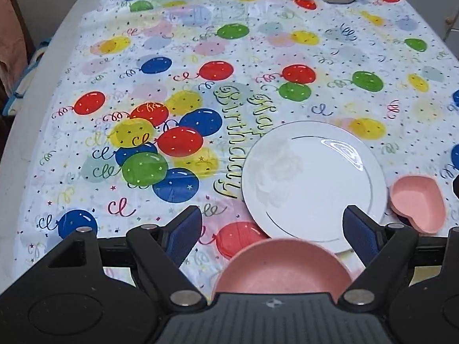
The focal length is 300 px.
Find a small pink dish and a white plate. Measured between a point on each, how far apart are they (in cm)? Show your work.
Small pink dish: at (272, 266), depth ≈ 23.6 cm
White plate: at (305, 172), depth ≈ 32.1 cm
Gap across the image ≈ 8.1 cm
Depth gap = 32.1 - 23.6 = 8.5 cm
Distance = √(gap across the image² + depth gap²) = √(8.1² + 8.5²) = 11.7 cm
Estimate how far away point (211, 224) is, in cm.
27.9
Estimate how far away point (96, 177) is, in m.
0.291
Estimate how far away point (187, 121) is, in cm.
34.8
